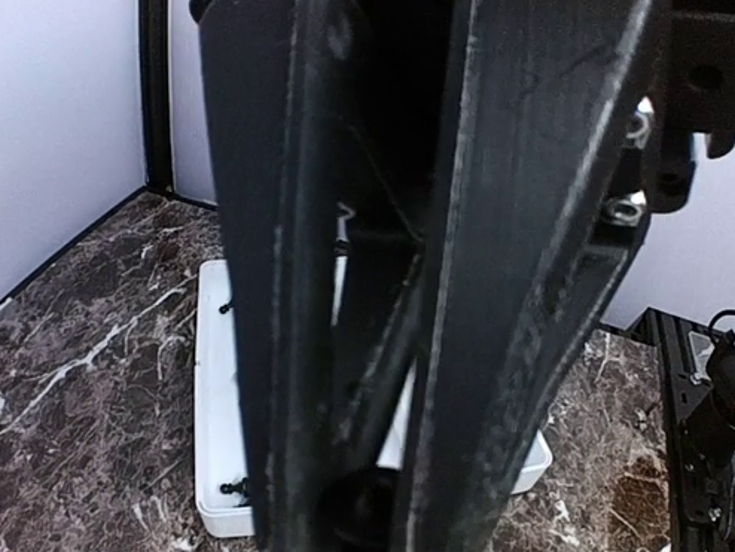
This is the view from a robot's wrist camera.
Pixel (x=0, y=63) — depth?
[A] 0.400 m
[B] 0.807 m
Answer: A
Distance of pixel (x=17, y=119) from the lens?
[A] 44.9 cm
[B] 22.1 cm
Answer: A
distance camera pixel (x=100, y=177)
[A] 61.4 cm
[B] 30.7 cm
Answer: A
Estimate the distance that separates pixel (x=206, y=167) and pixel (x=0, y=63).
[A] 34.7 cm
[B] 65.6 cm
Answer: A
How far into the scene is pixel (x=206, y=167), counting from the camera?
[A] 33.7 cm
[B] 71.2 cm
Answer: B
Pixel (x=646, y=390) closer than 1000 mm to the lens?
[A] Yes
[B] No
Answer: A
